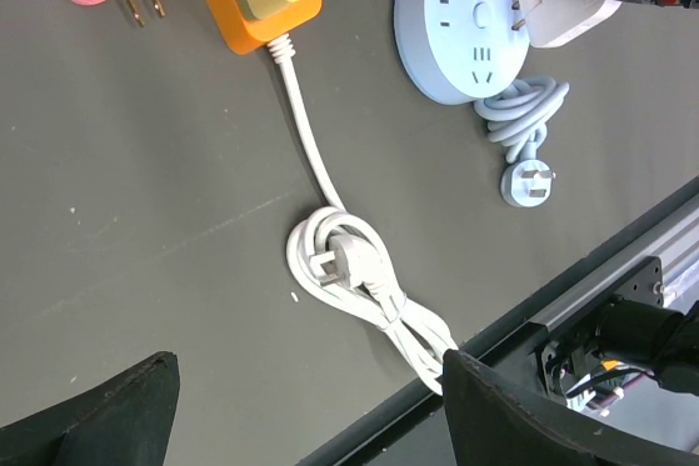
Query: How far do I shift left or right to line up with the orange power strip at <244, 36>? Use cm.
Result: Left by 3.4 cm
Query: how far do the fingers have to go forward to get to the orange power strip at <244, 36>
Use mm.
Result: 185 mm
